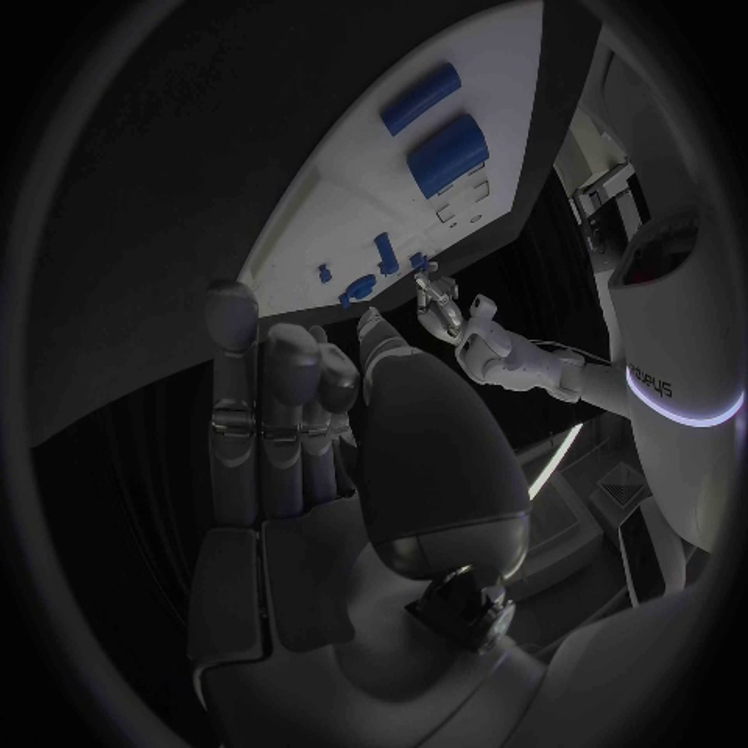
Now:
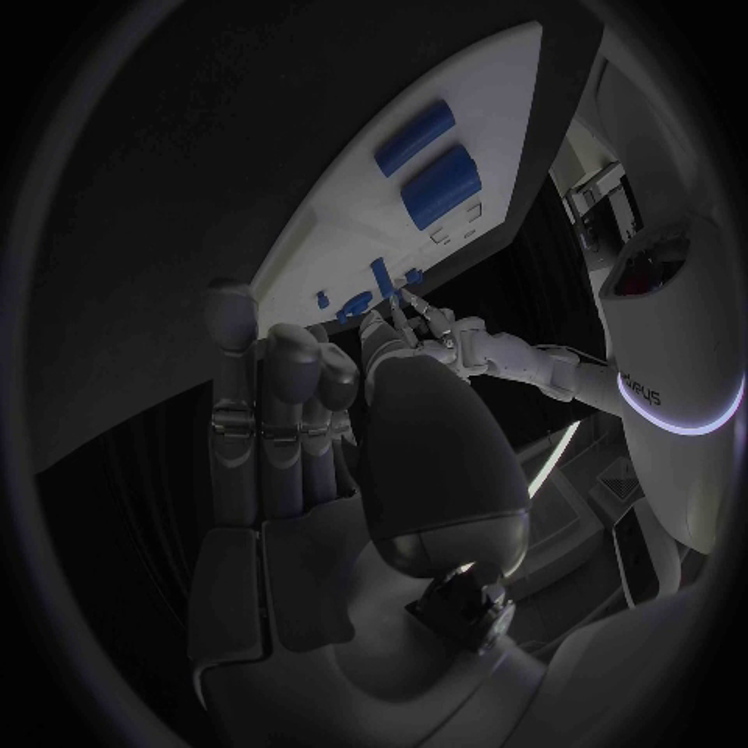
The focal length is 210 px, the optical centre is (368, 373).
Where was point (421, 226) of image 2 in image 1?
[428, 194]
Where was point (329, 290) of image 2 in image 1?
[332, 263]
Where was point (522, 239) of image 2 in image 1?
[529, 237]
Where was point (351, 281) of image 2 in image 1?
[355, 256]
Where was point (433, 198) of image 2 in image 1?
[440, 163]
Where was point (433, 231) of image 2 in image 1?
[440, 206]
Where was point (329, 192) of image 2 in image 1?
[334, 149]
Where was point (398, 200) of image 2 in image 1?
[404, 168]
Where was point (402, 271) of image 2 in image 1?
[407, 255]
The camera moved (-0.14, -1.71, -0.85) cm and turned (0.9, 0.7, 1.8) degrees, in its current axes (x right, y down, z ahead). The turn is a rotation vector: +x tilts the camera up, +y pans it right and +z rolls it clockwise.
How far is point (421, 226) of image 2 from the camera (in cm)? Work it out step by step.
Match in image 1: (428, 194)
Lens distortion: too large to triangulate
Depth ≈ 13.9 cm
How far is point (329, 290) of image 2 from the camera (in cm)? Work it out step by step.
Match in image 1: (332, 263)
Lens distortion: too large to triangulate
Depth ≈ 24.5 cm
